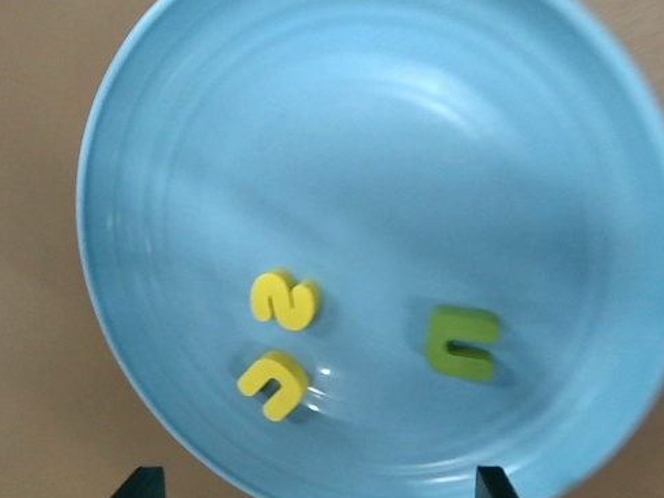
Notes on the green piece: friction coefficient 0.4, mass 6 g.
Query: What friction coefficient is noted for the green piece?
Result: The green piece's noted friction coefficient is 0.4.
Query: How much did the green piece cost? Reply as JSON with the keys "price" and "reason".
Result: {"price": null, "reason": "The photo doesn't show what it cost."}
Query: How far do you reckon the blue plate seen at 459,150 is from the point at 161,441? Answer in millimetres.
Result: Measured in 3D, the distance from the blue plate seen at 459,150 to the point at 161,441 is 187 millimeters.
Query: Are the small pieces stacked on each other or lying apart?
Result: Lying apart
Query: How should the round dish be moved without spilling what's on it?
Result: Keep it level and move slowly
